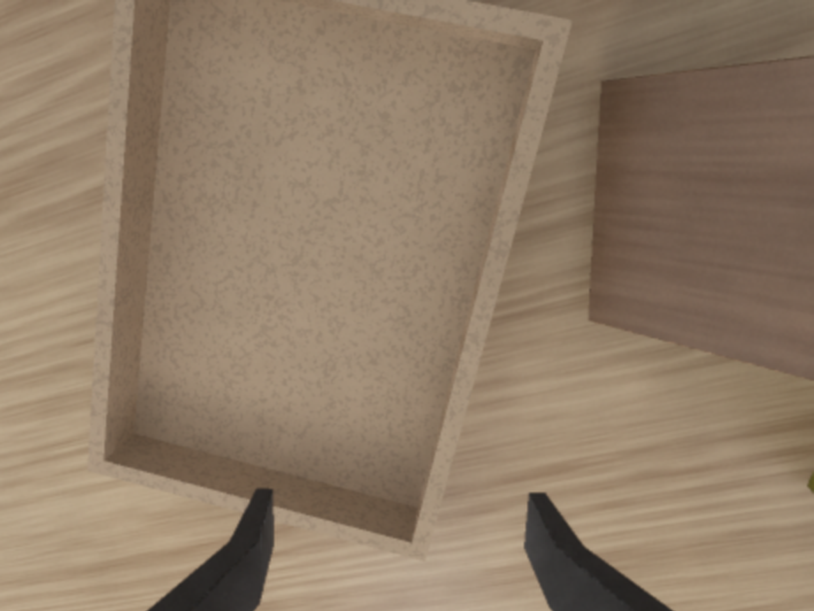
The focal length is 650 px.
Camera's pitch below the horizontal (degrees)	74
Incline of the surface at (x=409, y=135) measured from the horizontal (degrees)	0
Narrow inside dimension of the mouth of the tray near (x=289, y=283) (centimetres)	12.3
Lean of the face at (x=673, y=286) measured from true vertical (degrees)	39
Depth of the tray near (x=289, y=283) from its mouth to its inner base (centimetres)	2.4
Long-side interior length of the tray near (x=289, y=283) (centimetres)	17.3
